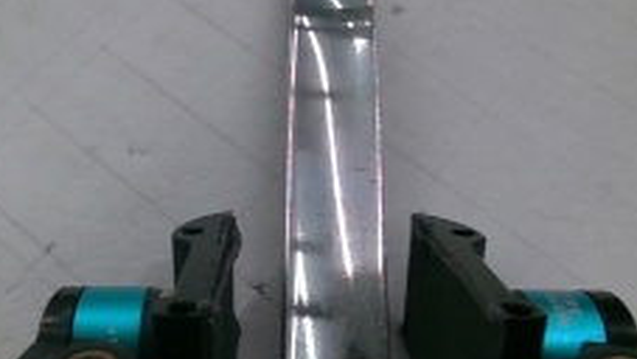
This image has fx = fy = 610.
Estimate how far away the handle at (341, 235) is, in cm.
9.2
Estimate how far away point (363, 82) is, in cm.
11.4
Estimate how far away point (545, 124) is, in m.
0.123
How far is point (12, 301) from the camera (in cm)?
11.0
